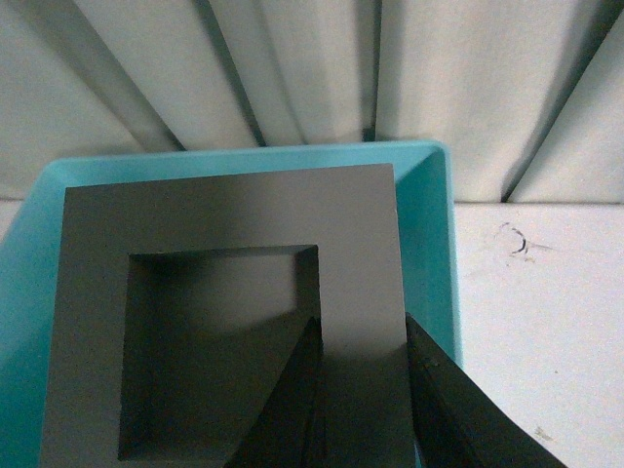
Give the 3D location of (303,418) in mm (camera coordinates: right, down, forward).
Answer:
(-2, 31, 66)

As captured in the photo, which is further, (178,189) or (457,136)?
(457,136)

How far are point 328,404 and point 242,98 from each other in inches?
9.21

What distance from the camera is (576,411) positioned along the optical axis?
10.15 inches

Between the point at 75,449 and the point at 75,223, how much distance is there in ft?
0.180

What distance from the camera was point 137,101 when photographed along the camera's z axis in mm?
291

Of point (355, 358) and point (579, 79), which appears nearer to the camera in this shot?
point (355, 358)

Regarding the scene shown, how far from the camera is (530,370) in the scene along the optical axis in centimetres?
27.5

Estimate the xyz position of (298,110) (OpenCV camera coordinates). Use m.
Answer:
(-0.009, -0.085, 0.257)

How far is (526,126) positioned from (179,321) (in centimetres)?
24.9

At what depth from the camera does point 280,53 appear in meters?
0.212

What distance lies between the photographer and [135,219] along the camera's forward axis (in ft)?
0.327

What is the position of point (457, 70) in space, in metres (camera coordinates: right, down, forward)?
(0.080, -0.093, 0.214)

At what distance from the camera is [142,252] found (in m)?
0.098

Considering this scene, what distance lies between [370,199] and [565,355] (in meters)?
0.263

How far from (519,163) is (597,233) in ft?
0.307

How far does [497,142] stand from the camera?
27.1 cm

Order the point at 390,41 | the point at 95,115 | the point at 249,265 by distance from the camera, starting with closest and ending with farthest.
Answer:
the point at 249,265 < the point at 390,41 < the point at 95,115

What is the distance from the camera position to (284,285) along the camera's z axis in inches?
4.30

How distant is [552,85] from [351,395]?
22.5cm

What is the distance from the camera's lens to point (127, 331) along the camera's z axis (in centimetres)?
9.6

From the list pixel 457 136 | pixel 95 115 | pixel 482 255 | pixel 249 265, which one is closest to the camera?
pixel 249 265
